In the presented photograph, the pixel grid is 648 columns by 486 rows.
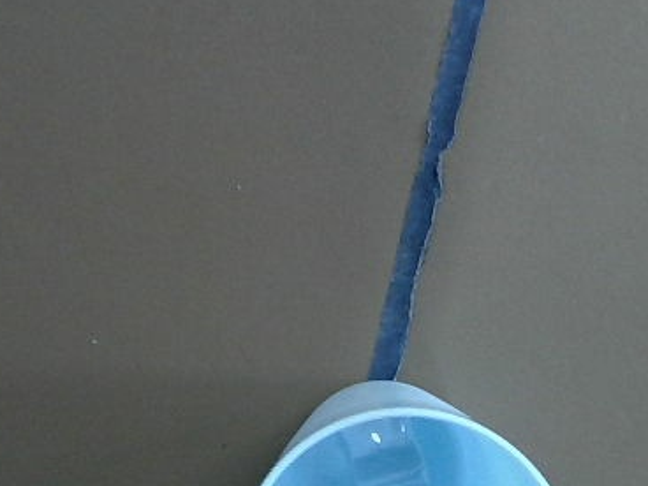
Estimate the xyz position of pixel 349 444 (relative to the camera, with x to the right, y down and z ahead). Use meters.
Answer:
(0.008, 0.063, 0.257)

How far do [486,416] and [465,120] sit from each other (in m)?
0.095

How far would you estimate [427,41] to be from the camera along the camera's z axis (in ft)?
0.852

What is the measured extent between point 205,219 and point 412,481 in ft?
0.348

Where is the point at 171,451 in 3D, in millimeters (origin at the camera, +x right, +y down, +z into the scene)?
(-50, 68, 266)

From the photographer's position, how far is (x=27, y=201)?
10.37 inches

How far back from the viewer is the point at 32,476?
0.267 meters

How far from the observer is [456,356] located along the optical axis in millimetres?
263

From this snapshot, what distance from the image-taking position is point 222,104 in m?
0.261

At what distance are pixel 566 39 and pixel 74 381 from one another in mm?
193

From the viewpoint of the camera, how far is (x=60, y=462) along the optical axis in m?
0.266

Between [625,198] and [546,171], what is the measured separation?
27mm

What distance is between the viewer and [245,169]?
0.860 feet

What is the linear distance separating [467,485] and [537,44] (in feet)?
0.457

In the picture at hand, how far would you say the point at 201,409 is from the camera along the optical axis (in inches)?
10.43

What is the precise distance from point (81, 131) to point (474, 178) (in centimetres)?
12.8

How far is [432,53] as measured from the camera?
260mm

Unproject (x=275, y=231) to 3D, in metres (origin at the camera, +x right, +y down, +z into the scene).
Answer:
(-0.016, -0.004, 0.263)
